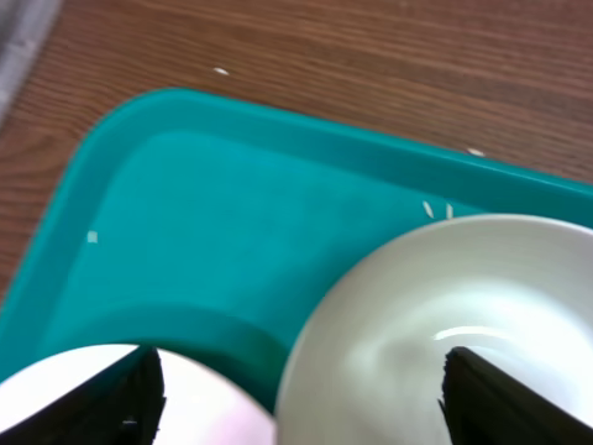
Taking the point at (445, 216) as the reference, the point at (95, 88) is farther away by 62 mm.
In this image, the depth of the point at (50, 255) is roughly 186 mm.
The point at (520, 36) has a depth from the camera of 174 mm.
The camera sees the point at (158, 267) at a depth of 183 mm.
The range from the camera to the point at (462, 22) is 182 mm.
The point at (283, 121) appears at a camera distance of 176 mm.
The real-world distance between the point at (283, 121) and the point at (520, 36) is approximately 112 mm.
